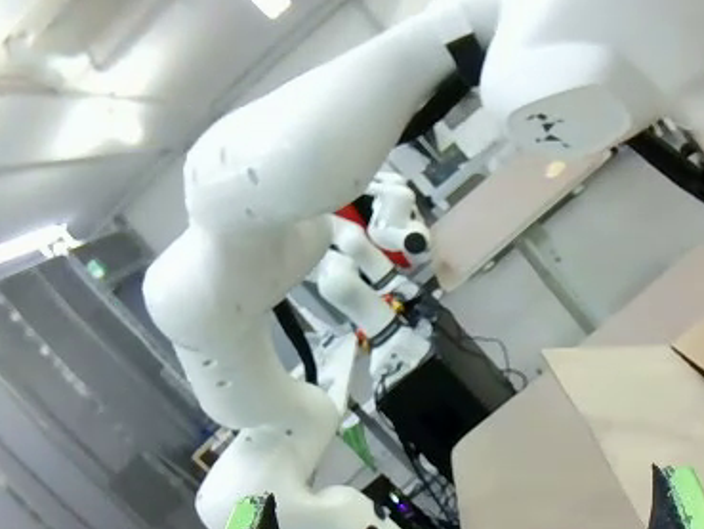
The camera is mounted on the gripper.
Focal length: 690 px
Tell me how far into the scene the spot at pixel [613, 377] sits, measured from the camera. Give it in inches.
19.7 inches

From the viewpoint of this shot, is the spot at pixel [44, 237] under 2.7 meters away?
no

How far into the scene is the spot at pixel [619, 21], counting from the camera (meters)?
0.320 meters

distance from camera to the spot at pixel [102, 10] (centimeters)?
270.9 centimeters

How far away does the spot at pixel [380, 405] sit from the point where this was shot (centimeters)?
196.6 centimeters

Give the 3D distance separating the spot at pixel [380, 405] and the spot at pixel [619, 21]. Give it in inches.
68.1 inches

